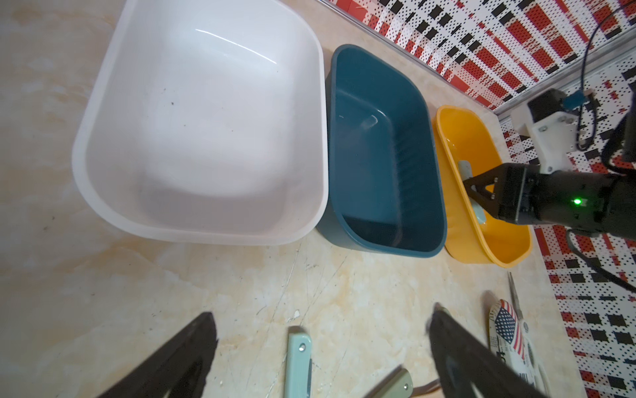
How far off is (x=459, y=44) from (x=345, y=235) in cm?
59.2

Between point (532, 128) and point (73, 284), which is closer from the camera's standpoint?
point (73, 284)

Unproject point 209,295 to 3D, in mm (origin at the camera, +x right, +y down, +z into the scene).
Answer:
(-94, 78, 188)

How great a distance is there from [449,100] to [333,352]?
0.552m

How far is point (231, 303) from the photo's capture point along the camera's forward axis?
7.65 inches

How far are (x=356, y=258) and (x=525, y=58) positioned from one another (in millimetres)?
677

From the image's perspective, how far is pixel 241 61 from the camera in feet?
0.876

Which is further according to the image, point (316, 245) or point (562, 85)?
point (562, 85)

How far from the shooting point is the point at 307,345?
20.6cm

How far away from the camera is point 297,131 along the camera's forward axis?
0.268m

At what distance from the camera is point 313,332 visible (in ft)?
0.726

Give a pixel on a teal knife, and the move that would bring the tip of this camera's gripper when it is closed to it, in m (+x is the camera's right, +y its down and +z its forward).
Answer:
(297, 362), offset (-0.021, 0.087, 0.103)

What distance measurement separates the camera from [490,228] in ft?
1.252

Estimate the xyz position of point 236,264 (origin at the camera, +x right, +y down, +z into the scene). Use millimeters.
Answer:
(-78, 59, 205)

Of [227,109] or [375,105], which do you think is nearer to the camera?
[227,109]

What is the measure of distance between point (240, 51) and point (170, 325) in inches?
10.79

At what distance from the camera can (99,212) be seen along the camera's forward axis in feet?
0.395

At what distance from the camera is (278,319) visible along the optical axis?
0.209m
